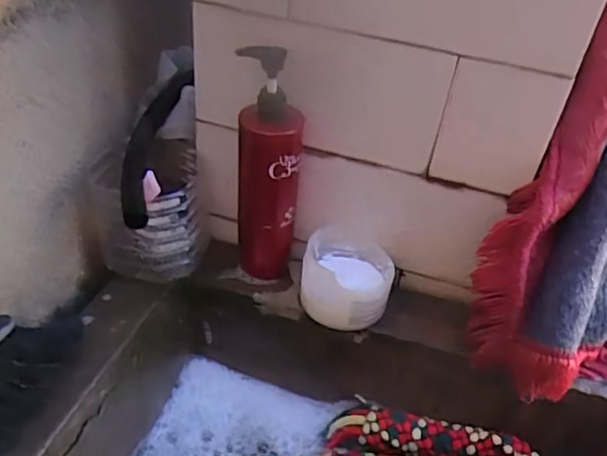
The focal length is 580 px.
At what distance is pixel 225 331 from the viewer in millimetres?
717

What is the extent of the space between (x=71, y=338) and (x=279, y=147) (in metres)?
0.284

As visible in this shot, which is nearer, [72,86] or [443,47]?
[443,47]

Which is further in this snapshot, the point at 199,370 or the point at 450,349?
the point at 199,370

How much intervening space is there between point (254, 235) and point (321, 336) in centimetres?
14.1

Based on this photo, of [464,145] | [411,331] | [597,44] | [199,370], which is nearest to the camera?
[597,44]

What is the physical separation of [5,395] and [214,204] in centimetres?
33.5

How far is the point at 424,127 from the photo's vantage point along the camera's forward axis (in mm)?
603

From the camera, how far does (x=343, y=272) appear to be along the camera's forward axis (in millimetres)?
711

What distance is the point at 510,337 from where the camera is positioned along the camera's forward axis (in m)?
0.599

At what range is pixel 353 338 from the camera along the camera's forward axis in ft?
2.200

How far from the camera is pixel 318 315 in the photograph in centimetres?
65.9

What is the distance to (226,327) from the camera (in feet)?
2.337

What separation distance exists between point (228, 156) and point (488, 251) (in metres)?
0.329

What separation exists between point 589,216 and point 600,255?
4.0 centimetres

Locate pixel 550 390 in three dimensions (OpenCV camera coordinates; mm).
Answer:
(249, 164, 585)

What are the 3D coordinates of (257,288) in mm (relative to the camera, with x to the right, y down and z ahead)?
(-56, 74, 704)

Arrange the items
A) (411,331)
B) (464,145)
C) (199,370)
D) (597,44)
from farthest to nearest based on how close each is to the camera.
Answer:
(199,370) > (411,331) > (464,145) > (597,44)

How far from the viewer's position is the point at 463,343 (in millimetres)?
655

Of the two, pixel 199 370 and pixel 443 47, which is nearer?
pixel 443 47

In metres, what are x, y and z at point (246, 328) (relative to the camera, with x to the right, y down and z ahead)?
(-0.069, 0.122, 0.705)

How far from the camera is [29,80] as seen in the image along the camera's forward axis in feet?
1.769

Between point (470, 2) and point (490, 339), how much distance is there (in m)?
0.337
